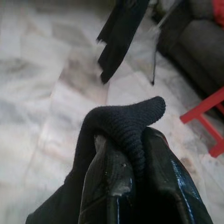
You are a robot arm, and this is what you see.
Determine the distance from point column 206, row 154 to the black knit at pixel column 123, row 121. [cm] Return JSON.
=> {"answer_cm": 127.2}
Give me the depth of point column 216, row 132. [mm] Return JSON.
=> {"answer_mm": 1149}
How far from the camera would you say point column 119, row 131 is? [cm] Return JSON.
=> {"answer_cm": 6.9}
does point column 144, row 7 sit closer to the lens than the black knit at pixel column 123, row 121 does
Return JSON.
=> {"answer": false}
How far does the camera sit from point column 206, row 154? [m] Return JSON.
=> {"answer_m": 1.171}
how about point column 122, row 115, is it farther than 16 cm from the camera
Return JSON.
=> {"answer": false}
